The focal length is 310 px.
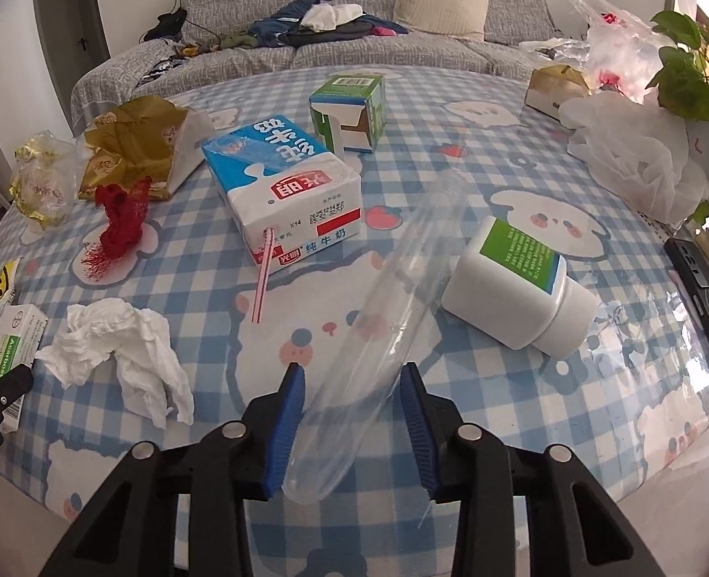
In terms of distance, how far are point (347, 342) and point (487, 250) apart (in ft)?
0.247

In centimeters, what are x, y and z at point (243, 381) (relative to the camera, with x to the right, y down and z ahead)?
(-5.1, 4.2, 13.2)

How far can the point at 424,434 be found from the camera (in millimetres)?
80

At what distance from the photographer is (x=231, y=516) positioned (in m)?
0.046

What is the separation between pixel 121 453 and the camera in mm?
106

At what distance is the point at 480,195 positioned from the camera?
20.9 cm

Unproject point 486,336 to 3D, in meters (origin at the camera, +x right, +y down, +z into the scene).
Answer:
(0.066, 0.023, 0.144)

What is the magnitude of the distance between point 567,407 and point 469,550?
0.383 feet

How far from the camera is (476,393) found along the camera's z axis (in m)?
0.127

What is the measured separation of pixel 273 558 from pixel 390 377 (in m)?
0.096

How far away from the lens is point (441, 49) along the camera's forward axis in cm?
78.6

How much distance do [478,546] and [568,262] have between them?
0.626ft

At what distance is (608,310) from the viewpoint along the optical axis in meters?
0.150

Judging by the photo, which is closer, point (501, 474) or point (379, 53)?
point (501, 474)

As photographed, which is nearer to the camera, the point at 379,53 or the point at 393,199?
the point at 393,199

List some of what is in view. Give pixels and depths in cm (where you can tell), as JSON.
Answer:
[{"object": "straw", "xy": [265, 275], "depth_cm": 14.3}, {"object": "black phone", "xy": [706, 310]}, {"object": "clear plastic tube", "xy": [388, 310]}, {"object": "plant", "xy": [701, 53]}, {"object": "white pill bottle", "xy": [514, 290], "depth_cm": 11.3}, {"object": "green carton", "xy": [348, 113], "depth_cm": 21.2}]

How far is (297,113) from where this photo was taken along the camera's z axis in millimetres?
299

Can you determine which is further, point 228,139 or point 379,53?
point 379,53
